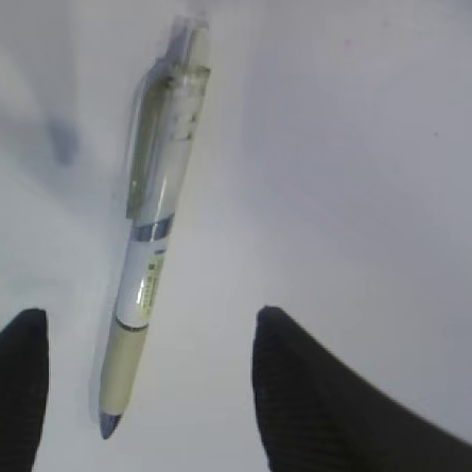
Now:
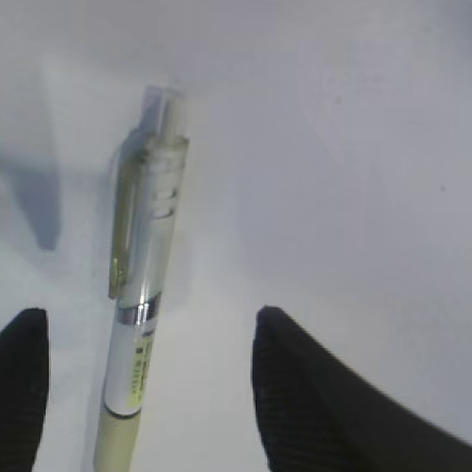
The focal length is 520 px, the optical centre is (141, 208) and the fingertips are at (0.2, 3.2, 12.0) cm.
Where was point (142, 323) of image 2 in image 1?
[155, 241]
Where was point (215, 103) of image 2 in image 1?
[236, 36]
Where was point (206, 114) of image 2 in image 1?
[227, 46]
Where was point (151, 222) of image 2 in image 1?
[170, 143]
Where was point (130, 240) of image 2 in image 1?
[150, 162]
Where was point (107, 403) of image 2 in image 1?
[118, 316]
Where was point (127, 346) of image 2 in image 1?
[141, 262]
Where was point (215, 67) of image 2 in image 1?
[239, 1]
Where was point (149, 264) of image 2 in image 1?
[165, 184]
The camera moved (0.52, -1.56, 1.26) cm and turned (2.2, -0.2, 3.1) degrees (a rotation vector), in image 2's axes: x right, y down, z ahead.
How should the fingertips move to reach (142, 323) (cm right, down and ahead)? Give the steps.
In image 1: (155, 241)
Lens distortion: small
With the camera's turn undone = (155, 241) rotated by (-2.2, 0.2, -3.1) degrees = (159, 260)
Parallax in y = 260 - 323 = -63 px
Pixels from centre = 260 - 208 = 52 px
Depth = (focal length * move down - pixels from centre * move ahead) / parallax = (520 * (-1.56) - 52 * 1.26) / (-63) = (-811.2 - 65.52) / (-63) = -876.72 / (-63) = 13.9 cm
Right of the camera = (x - centre x) * depth / focal length = (142 - 141) * 13.9 / 520 = 0.0 cm
Down from the camera = (y - centre y) * depth / focal length = (323 - 208) * 13.9 / 520 = 3.1 cm
Offset = (right, down, depth) - fingertips = (0.0, 3.1, 13.9) - (0.2, 3.2, 12.0) = (-0.2, -0.1, 1.9) cm
Between the fingers? no
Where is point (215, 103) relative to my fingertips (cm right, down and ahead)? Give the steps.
In image 1: (236, 36)
Lens distortion: small
With the camera's turn undone = (236, 36) rotated by (-2.2, 0.2, -3.1) degrees = (228, 53)
Parallax in y = 53 - 103 = -50 px
Pixels from centre = 53 - 208 = -155 px
Depth = (focal length * move down - pixels from centre * move ahead) / parallax = (520 * (-1.56) - (-155) * 1.26) / (-50) = (-811.2 - (-195.3)) / (-50) = -615.9 / (-50) = 12.3 cm
Right of the camera = (x - centre x) * depth / focal length = (215 - 141) * 12.3 / 520 = 1.8 cm
Down from the camera = (y - centre y) * depth / focal length = (103 - 208) * 12.3 / 520 = -2.5 cm
Offset = (right, down, depth) - fingertips = (1.8, -2.5, 12.3) - (0.2, 3.2, 12.0) = (1.6, -5.7, 0.3) cm
Between the fingers? no
